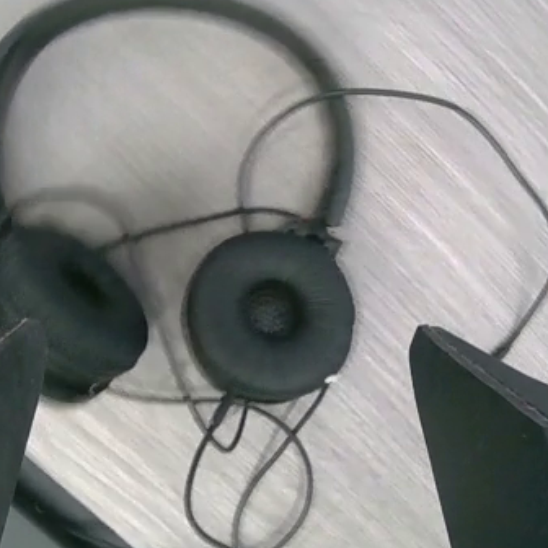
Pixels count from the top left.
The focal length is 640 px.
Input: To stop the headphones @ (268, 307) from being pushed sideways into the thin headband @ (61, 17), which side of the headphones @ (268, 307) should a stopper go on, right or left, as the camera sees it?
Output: left
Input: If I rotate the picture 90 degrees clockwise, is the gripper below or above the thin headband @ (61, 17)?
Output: below
